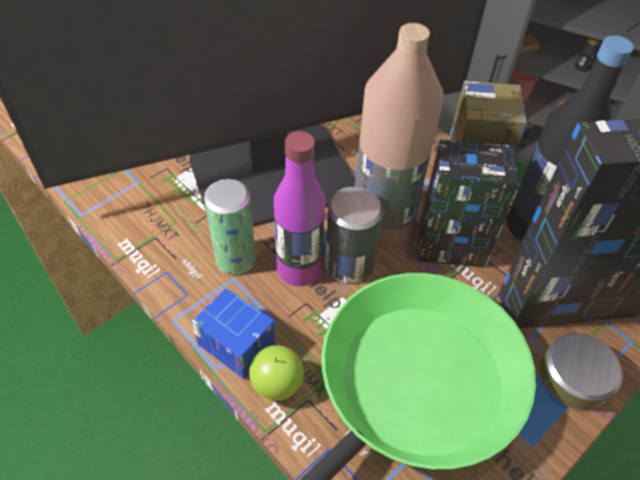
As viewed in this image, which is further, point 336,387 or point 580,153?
point 336,387

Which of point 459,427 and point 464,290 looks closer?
point 459,427

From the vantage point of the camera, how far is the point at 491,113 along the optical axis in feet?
2.484

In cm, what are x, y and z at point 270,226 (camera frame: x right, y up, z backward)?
(-6.9, 1.9, -88.0)

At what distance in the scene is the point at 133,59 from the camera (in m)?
0.703

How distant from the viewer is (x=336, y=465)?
0.633 metres

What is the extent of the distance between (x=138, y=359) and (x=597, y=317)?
4.368ft

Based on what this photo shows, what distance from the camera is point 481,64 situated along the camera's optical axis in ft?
6.343

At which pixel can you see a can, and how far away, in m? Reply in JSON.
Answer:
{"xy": [231, 226], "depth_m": 0.744}

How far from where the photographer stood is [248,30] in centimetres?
72.7

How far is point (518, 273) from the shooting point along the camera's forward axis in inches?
29.55

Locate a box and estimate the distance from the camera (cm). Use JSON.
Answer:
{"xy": [466, 202], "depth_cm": 74.6}

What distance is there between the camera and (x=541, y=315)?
2.525 ft

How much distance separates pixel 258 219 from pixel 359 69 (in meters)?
0.244

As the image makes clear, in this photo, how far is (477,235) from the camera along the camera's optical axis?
79.3cm

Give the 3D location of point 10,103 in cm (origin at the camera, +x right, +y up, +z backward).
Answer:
(-34.0, 15.0, -69.1)

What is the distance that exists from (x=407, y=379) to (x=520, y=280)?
178 millimetres

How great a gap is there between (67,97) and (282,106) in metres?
0.267
